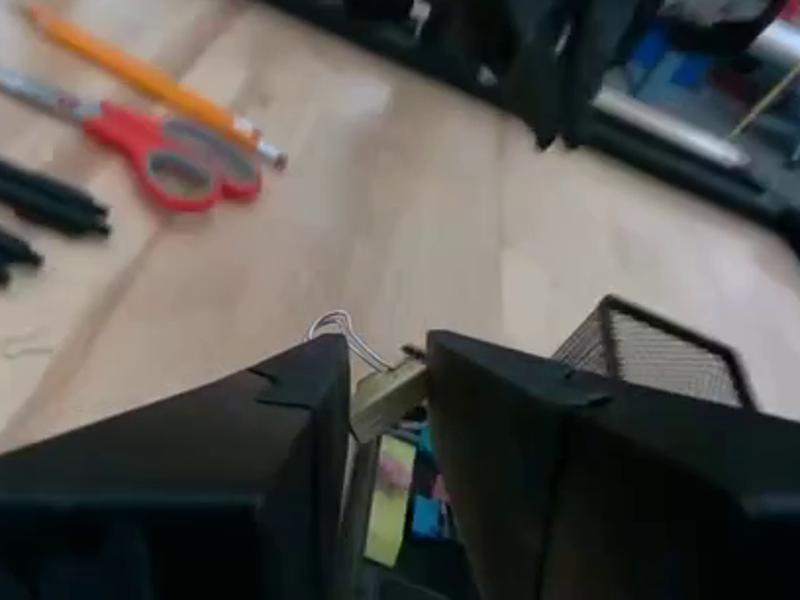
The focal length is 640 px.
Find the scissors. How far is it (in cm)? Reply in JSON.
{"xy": [195, 169], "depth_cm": 34.4}
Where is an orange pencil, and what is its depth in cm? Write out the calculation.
Pixel: (138, 73)
Edge pixels: (22, 8), (287, 158)
Size in pixels = sqrt((287 - 22)^2 + (158 - 8)^2) = 305 px
Real size: about 20.4 cm
Depth = focal length * real size / size in pixels = 640 * 20.4 / 305 = 42.8 cm
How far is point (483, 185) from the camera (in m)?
0.46
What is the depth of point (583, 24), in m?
0.25
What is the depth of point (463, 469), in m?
0.08
